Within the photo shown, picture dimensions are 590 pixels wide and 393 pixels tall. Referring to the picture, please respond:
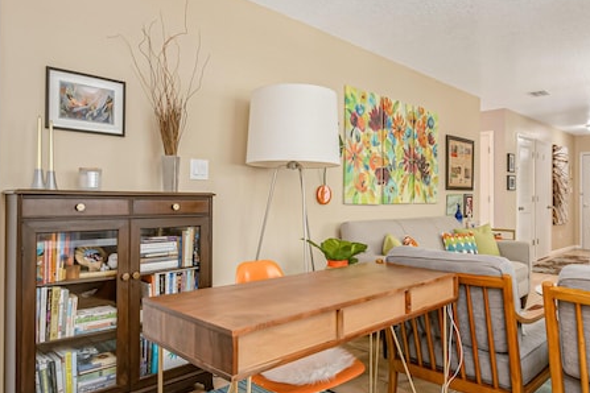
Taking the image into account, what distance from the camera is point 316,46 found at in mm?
3540

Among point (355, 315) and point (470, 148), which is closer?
point (355, 315)

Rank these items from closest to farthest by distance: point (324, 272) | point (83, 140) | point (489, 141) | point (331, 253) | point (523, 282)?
1. point (324, 272)
2. point (83, 140)
3. point (331, 253)
4. point (523, 282)
5. point (489, 141)

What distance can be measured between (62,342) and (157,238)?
64 cm

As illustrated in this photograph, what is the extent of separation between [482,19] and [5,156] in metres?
3.21

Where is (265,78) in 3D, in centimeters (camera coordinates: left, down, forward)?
(21, -85, 318)

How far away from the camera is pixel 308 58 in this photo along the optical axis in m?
3.48

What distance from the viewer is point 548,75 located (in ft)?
15.4

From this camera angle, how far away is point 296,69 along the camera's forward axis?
339 centimetres

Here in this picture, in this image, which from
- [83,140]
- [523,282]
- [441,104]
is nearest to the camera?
[83,140]

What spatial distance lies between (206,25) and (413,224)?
253 cm

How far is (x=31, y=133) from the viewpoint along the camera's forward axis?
2155 mm

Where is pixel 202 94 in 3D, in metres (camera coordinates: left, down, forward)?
(0.59, -0.65, 2.81)

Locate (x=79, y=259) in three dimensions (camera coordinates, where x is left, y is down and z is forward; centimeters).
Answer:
(101, 30, 207)

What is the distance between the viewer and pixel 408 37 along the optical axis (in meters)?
3.66

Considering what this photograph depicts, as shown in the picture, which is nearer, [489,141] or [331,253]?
[331,253]

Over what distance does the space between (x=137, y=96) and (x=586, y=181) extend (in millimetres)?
9214

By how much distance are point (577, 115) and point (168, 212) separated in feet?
23.1

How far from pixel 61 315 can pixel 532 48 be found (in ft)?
13.6

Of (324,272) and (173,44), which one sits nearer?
(324,272)

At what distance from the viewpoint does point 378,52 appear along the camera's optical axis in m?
4.03

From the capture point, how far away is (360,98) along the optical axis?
3885mm

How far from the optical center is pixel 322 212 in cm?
357
